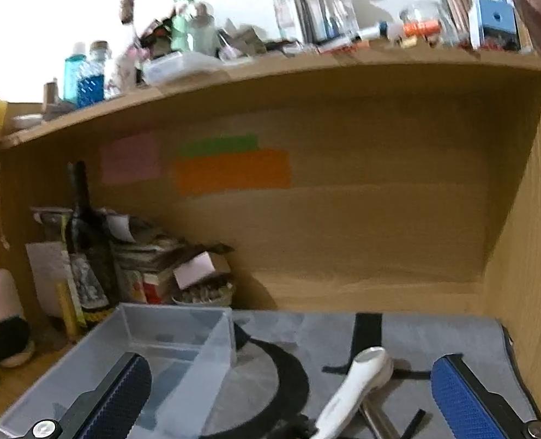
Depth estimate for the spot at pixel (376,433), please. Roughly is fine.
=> Depth: 0.25 metres.
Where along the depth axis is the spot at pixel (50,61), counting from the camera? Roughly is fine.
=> Around 0.65 metres.
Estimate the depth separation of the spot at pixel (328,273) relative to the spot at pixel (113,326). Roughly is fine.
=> Estimated 0.16 metres.
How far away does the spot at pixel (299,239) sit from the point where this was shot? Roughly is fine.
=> 0.55 metres, roughly.
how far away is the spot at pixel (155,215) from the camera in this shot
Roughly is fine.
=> I'd say 0.62 metres.
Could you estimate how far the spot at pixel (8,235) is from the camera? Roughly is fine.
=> The depth is 0.47 metres.
